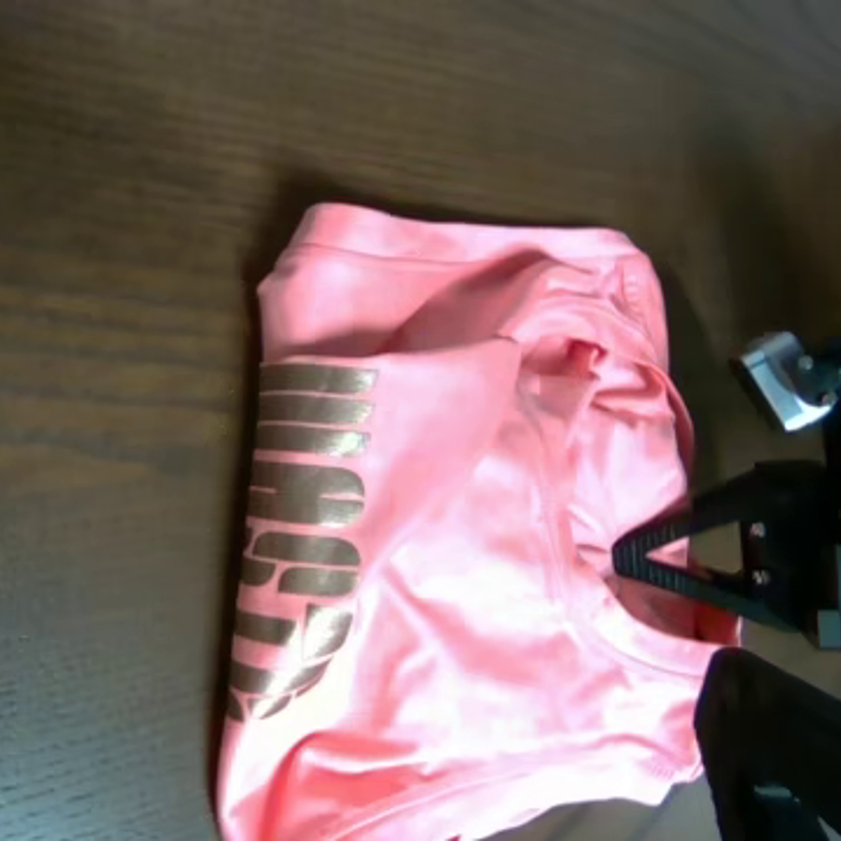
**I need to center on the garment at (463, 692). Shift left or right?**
Right, I think.

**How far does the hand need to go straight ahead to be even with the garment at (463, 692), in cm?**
14.7 centimeters along the approach axis.

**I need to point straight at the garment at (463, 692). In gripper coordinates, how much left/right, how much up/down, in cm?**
Move the gripper 5.6 centimeters right and 15.1 centimeters down.

